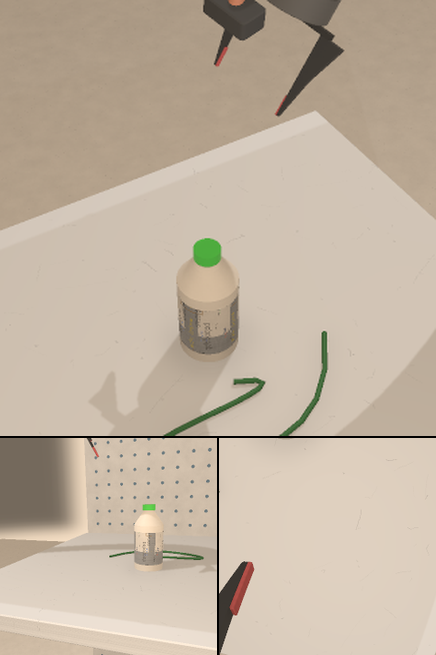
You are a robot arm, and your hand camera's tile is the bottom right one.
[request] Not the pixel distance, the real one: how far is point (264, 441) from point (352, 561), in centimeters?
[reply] About 19.5 cm
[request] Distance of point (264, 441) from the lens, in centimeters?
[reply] About 35.3 cm
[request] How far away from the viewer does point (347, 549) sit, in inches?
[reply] About 15.4 in
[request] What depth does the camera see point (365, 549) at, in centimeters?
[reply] About 39.1 cm
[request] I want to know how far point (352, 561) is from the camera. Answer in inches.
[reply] About 15.5 in
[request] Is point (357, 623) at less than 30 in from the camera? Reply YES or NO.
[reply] YES
